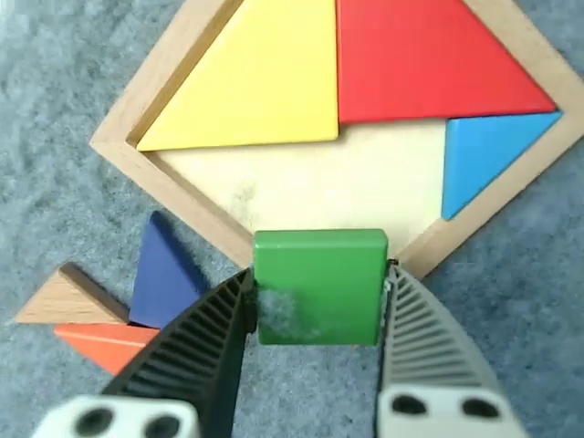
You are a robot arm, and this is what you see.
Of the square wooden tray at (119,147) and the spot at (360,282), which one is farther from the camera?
the square wooden tray at (119,147)
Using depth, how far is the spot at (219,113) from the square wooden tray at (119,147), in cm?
4 centimeters
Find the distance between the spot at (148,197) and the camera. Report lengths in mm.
154 millimeters
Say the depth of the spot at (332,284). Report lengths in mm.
120 millimeters
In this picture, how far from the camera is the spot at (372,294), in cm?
12 centimeters
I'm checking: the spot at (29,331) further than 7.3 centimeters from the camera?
yes
